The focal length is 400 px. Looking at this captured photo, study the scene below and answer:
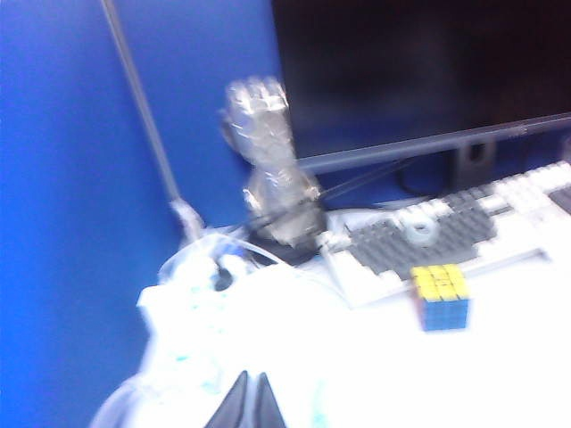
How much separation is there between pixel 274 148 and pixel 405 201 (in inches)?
12.08

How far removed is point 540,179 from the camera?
2.134 feet

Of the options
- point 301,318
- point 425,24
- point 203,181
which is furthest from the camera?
point 203,181

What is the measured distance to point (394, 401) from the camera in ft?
1.416

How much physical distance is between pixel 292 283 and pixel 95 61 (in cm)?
40.0

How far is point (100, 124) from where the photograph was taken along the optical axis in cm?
50.4

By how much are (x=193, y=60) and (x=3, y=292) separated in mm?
437

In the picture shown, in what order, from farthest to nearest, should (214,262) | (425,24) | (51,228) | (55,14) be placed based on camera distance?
(214,262), (425,24), (55,14), (51,228)

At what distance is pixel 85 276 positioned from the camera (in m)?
0.419

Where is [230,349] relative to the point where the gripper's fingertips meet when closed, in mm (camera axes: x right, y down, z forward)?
(-67, 126, 400)

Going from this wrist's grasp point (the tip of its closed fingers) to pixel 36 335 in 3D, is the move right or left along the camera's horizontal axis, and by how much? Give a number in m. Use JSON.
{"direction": "left", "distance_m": 0.202}

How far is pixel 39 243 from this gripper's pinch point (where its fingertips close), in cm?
33.6

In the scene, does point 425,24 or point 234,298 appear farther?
point 234,298

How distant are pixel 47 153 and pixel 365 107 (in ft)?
1.224

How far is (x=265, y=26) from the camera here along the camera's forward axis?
604 mm

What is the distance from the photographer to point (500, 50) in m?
0.516

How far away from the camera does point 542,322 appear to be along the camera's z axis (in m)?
0.487

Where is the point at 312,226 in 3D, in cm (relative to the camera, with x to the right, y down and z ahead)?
(3.1, 1.9, 64.9)

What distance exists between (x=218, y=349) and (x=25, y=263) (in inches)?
9.38

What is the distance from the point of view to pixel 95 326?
0.425 meters

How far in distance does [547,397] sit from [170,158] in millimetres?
620

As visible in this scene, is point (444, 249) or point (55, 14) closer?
point (55, 14)

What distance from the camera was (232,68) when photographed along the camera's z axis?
631 millimetres

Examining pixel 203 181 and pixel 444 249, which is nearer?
pixel 444 249

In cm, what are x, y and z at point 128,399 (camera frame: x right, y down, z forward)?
(-18.9, 21.1, 46.6)

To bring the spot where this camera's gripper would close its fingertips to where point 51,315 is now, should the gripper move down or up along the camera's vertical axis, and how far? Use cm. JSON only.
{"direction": "down", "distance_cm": 5.0}

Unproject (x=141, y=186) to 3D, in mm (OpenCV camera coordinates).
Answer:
(-224, -42, 600)
